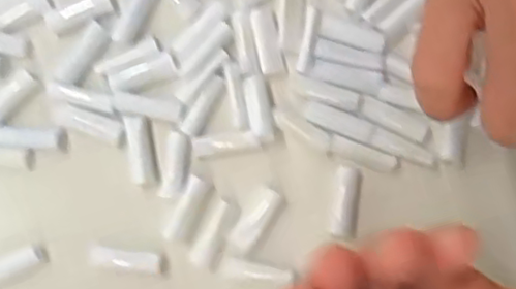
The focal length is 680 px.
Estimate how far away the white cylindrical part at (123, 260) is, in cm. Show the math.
Opposite edges: (88, 256), (168, 265)
Physical size ≈ 3.0 cm
Size in the image = sqrt((168 - 88)^2 + (265 - 256)^2) = 81 px
Depth = focal length * physical size / size in the image = 680 * 3.0 / 81 = 25.2 cm
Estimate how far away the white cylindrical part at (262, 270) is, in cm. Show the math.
Opposite edges: (220, 265), (295, 279)
Physical size ≈ 2.8 cm
Size in the image = sqrt((295 - 220)^2 + (279 - 265)^2) = 76 px
Depth = focal length * physical size / size in the image = 680 * 2.8 / 76 = 25.1 cm
